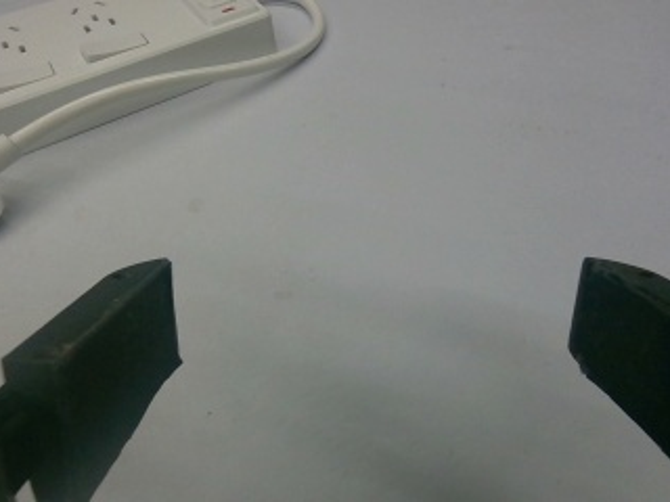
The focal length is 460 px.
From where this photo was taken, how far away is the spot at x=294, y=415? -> 129 millimetres
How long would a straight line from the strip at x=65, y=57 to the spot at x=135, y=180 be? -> 74 millimetres
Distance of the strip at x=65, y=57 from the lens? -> 209 millimetres
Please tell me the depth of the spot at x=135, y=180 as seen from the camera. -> 193 millimetres
